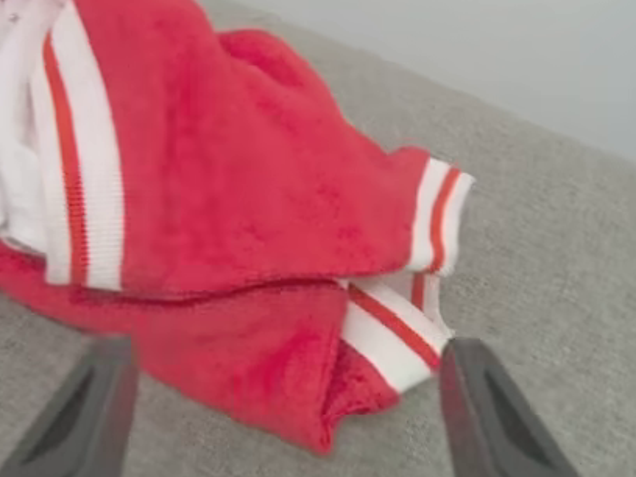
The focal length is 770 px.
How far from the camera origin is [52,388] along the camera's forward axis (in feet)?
0.597

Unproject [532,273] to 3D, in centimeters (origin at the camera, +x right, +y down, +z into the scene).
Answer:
(6.9, 1.1, 25.0)

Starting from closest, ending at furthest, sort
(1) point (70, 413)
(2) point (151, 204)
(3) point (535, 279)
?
(1) point (70, 413)
(2) point (151, 204)
(3) point (535, 279)

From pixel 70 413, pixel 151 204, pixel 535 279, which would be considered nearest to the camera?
pixel 70 413

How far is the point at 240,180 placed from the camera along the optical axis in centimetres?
17.5

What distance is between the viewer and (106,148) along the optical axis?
0.172 meters

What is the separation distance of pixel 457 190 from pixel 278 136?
2.62 inches

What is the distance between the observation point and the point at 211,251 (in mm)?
170

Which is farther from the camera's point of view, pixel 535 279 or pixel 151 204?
pixel 535 279

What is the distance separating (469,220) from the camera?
0.865ft

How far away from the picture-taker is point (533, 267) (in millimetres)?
251

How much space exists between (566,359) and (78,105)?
15.0cm

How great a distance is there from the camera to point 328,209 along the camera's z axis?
0.586ft

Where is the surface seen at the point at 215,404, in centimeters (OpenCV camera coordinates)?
(-2.5, 4.0, 18.3)

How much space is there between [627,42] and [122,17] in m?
0.386

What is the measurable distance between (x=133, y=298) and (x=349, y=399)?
0.187 feet

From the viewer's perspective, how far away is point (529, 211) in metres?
0.277

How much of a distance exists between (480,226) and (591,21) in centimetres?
28.1

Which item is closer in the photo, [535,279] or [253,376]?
[253,376]

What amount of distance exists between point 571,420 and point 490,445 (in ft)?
0.423

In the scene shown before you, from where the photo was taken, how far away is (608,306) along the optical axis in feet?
0.801

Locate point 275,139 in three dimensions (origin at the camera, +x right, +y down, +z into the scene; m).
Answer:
(-0.010, -0.024, 0.183)
